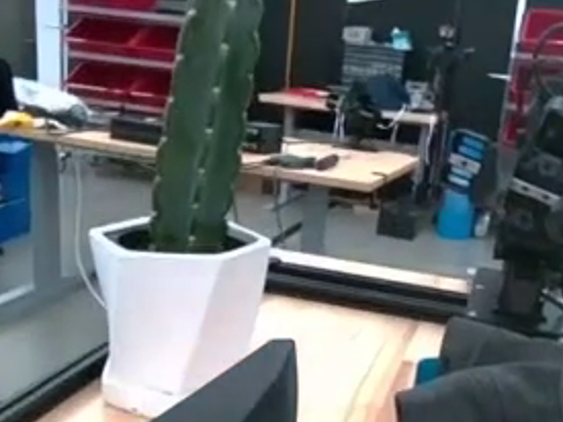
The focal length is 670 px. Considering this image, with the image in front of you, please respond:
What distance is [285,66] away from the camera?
438.7 cm

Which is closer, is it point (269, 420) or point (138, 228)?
point (269, 420)

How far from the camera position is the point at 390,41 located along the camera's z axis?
162.89 inches

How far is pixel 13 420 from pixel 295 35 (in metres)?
4.047

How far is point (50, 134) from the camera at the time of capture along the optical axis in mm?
2336

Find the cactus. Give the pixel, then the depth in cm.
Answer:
(195, 191), 53.4 cm

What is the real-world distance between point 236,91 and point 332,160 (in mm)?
1730

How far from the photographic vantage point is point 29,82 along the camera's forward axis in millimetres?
2720

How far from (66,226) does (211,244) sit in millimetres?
2682

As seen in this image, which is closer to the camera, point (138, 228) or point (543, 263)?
point (138, 228)

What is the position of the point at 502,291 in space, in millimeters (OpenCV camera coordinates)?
(262, 96, 755)

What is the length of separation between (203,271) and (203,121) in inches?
4.46

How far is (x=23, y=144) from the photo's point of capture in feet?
11.046

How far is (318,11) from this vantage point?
428.2cm

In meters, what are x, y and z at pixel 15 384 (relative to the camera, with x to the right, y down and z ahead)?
(-0.813, 0.539, 2.140)

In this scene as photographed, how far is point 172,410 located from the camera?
0.259 ft

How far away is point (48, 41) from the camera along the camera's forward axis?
474.3cm

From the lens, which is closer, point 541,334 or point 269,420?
point 269,420
